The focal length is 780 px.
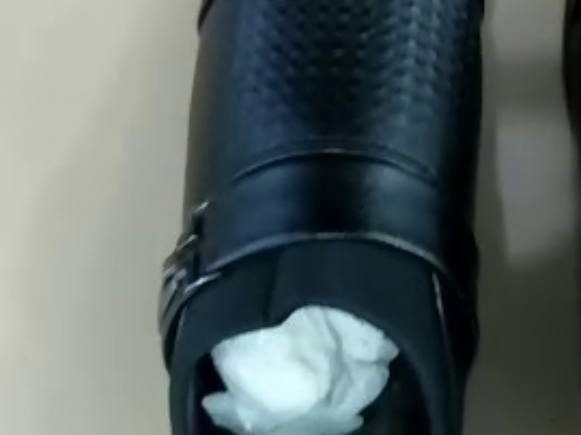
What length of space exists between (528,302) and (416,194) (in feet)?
0.290

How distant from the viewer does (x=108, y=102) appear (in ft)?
0.875

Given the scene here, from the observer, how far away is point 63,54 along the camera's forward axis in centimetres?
27.0

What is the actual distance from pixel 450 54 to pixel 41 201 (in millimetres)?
155

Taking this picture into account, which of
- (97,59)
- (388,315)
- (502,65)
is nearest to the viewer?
(388,315)

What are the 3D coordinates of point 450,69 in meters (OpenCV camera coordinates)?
(0.039, -0.038, 0.193)

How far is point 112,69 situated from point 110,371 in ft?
0.344

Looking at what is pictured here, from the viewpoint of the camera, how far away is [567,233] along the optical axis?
236mm

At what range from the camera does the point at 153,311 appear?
0.872ft

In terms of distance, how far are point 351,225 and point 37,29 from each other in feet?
0.542

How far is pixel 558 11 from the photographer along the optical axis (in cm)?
23.5

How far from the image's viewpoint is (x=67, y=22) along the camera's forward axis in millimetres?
269

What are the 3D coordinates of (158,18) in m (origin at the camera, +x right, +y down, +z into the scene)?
(-0.046, -0.069, 0.262)

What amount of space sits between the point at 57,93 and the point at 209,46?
84 mm

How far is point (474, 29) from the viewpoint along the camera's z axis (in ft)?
0.688

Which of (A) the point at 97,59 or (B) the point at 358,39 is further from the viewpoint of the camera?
(A) the point at 97,59

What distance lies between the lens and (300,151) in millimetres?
177

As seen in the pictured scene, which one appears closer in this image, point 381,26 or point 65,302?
point 381,26

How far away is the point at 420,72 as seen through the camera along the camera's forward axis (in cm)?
18.8

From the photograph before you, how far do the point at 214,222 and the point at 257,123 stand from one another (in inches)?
1.03

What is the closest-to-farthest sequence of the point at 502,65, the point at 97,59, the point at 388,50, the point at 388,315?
the point at 388,315
the point at 388,50
the point at 502,65
the point at 97,59

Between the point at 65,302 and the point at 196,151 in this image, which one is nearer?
the point at 196,151

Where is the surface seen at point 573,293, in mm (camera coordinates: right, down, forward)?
(89, 23, 236)
